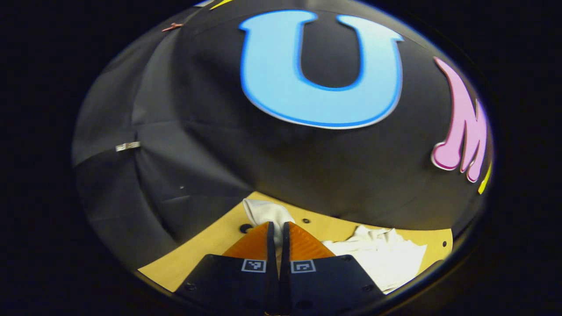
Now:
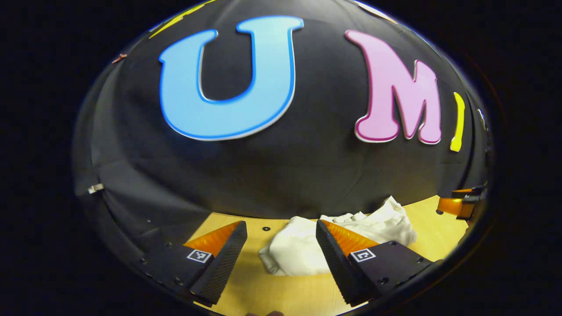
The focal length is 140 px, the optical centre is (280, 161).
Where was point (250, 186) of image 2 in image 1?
[315, 178]
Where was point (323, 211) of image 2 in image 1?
[366, 218]
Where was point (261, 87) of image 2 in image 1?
[367, 85]
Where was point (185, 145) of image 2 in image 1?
[259, 120]
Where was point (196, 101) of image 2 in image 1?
[291, 79]
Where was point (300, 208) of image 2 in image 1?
[347, 209]
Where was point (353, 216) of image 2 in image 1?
[387, 232]
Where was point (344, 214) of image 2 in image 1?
[381, 227]
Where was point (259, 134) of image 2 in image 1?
[351, 131]
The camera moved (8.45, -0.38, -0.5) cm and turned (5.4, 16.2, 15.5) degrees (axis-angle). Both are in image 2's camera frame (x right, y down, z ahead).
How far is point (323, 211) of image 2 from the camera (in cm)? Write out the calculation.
In image 1: (366, 218)
Lens distortion: too large to triangulate
Depth by eye ≈ 39.5 cm
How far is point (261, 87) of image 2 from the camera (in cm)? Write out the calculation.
In image 1: (367, 85)
Lens distortion: too large to triangulate
Depth by eye ≈ 22.0 cm
